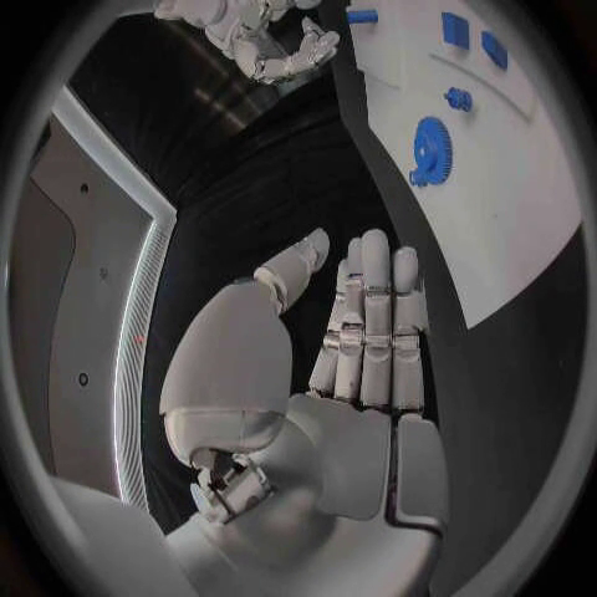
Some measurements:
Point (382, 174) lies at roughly 1 foot from the camera.
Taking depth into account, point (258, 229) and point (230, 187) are 2 feet apart.
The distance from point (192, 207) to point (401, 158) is 6 feet.
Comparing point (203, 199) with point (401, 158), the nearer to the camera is point (401, 158).
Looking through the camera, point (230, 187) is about 4 feet away.
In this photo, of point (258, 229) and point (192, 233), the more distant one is point (192, 233).
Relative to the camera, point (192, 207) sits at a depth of 5 feet.
